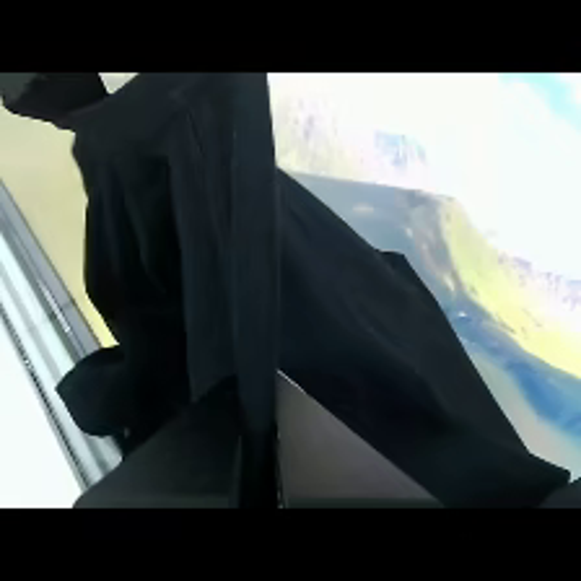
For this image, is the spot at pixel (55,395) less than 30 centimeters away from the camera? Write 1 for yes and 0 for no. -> 0
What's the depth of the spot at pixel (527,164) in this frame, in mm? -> 560
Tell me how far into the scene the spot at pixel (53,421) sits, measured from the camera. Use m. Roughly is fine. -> 0.55
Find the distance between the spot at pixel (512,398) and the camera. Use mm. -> 459
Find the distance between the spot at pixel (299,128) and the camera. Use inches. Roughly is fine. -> 27
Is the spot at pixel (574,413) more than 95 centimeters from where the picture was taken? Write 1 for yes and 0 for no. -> 0
